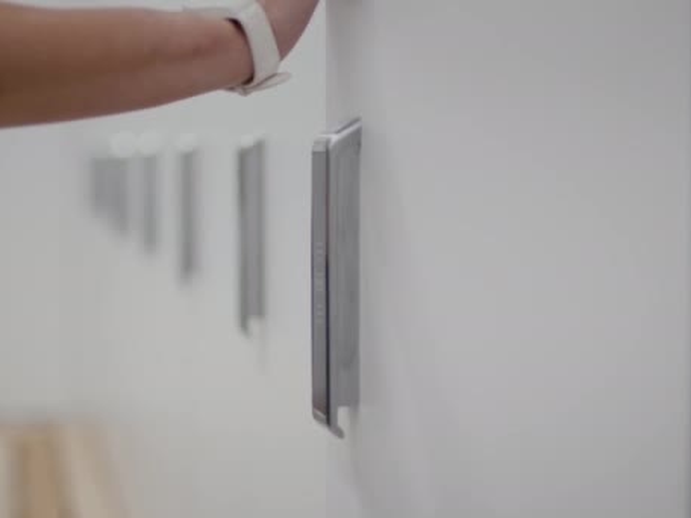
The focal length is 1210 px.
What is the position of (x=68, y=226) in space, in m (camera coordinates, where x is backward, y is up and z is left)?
(-4.39, 0.12, 1.01)

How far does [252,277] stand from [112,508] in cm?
178

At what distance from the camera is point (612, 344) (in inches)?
26.0

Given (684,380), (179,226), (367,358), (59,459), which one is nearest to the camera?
(684,380)

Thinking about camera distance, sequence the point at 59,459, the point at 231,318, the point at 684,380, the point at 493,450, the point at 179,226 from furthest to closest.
the point at 59,459 > the point at 179,226 > the point at 231,318 > the point at 493,450 > the point at 684,380

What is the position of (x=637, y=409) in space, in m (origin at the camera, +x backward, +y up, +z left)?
(-0.64, -0.08, -0.16)

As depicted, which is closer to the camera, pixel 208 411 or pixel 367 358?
pixel 367 358

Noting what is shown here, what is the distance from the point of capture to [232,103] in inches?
60.1

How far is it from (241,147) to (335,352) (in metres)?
0.51

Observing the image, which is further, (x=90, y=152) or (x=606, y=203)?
(x=90, y=152)

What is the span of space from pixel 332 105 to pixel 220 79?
119mm

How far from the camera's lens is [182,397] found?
6.67 feet

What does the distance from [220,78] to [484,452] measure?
0.34 m

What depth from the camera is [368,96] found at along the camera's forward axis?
901 mm

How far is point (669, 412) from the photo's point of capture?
2.01 feet

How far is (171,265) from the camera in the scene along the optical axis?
221 centimetres

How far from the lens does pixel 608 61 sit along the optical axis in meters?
0.65

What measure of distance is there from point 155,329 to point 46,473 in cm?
138

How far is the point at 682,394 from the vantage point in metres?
0.60

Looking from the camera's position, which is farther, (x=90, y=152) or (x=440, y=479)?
(x=90, y=152)

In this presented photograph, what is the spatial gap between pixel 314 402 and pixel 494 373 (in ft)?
0.58

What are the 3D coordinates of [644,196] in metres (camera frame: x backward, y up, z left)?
(-0.63, 0.03, -0.16)

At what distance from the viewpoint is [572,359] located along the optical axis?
0.70 meters
